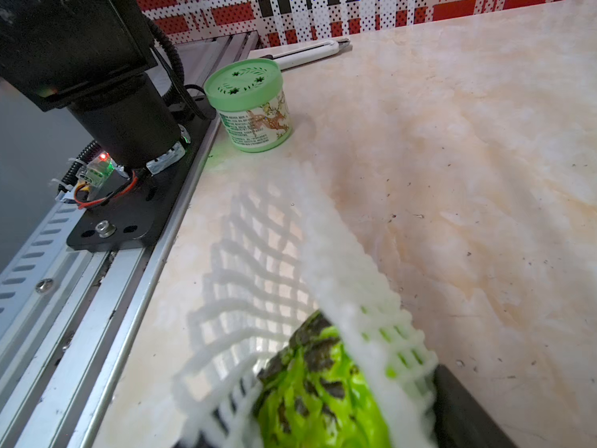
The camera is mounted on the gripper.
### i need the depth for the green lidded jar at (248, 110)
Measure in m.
0.227

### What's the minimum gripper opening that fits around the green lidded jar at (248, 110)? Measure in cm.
5.9

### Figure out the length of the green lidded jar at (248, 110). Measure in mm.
84

